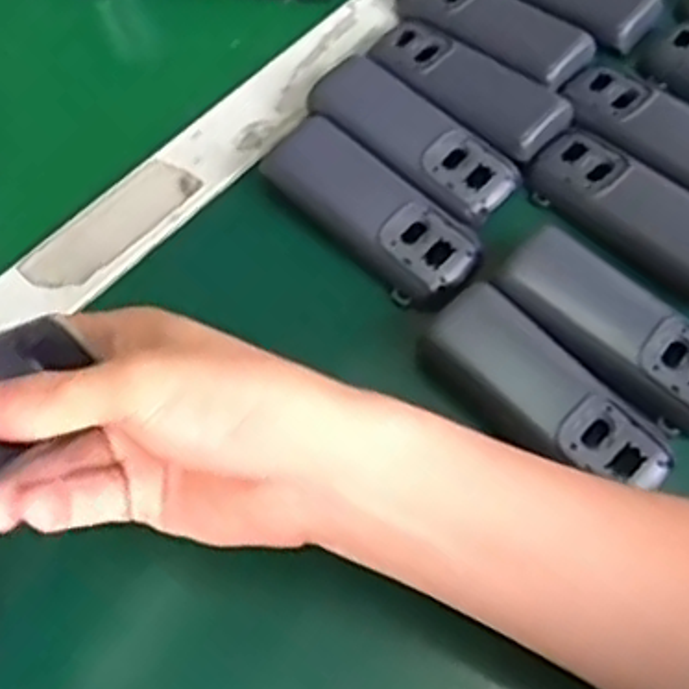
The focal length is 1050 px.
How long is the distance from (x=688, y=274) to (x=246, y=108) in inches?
8.83

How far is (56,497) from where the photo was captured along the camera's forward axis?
1.137ft

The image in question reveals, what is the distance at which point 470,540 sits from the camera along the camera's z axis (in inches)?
13.77

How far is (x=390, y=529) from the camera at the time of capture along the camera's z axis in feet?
1.164

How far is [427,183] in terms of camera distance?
0.472m

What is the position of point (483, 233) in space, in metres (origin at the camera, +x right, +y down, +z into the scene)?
(0.061, -0.050, 0.463)

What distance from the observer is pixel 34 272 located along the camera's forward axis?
0.466 m

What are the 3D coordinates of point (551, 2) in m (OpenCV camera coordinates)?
(0.107, -0.176, 0.523)

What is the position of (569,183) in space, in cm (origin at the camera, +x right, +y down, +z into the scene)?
(10.3, -7.4, 47.5)

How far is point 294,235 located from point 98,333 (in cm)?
12.7

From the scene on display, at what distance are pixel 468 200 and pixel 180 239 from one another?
13.3cm

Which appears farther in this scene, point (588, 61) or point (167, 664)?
point (588, 61)

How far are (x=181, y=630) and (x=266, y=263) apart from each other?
0.524ft

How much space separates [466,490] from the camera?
34.8cm

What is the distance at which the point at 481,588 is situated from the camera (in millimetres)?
355

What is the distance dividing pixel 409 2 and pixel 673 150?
15.9cm

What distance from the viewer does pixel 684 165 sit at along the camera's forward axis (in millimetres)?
476

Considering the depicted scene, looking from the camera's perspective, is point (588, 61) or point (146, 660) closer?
point (146, 660)

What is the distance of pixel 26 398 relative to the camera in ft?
1.152

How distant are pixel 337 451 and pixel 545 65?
0.253 metres

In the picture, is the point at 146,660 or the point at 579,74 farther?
the point at 579,74
